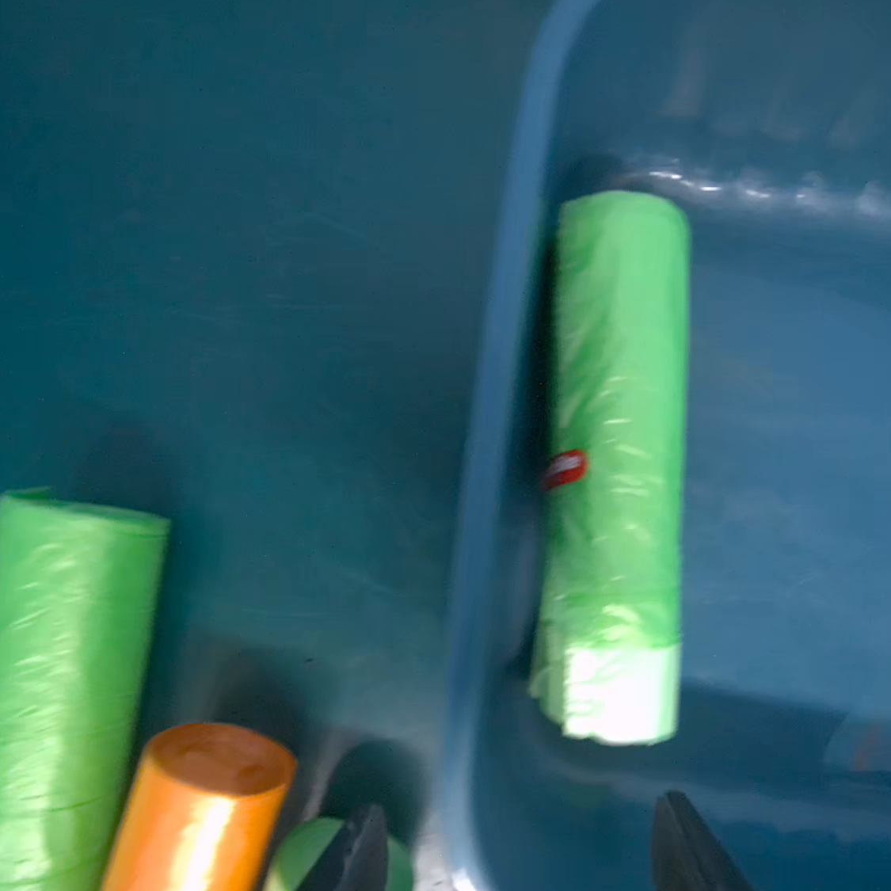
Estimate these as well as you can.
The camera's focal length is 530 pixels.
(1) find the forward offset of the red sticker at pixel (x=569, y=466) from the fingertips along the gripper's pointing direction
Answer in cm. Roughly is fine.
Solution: approximately 8 cm
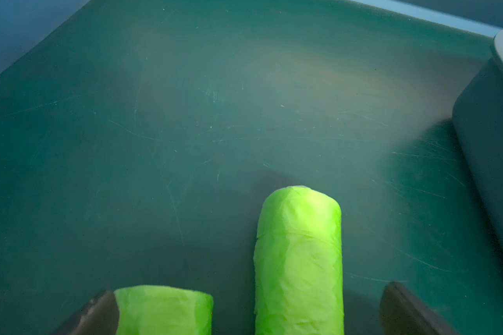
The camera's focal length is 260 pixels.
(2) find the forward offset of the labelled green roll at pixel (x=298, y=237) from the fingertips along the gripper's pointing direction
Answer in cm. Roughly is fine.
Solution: approximately 3 cm
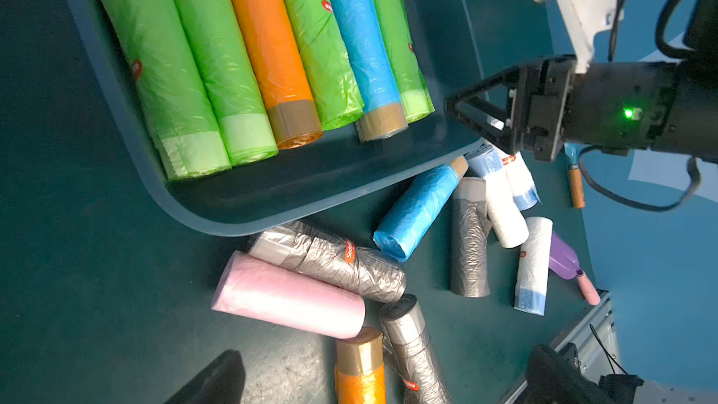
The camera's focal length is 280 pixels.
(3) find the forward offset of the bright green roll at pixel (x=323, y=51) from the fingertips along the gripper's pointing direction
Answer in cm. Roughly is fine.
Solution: approximately 21 cm
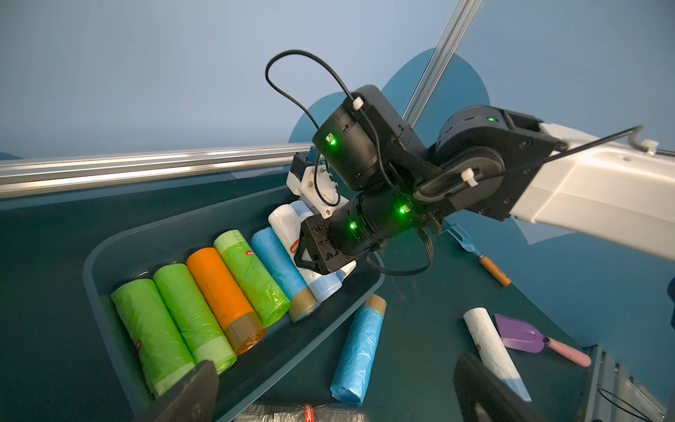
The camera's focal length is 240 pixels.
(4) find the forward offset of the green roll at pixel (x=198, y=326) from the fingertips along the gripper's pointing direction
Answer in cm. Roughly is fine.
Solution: approximately 14 cm
